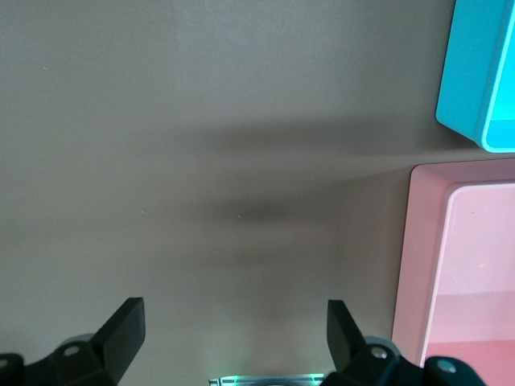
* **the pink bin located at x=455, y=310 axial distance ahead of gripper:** 280 millimetres.
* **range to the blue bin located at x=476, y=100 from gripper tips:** 277 millimetres.
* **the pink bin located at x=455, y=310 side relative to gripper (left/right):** Right.
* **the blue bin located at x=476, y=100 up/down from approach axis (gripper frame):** 131 millimetres up.
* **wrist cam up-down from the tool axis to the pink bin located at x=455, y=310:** 148 millimetres down.
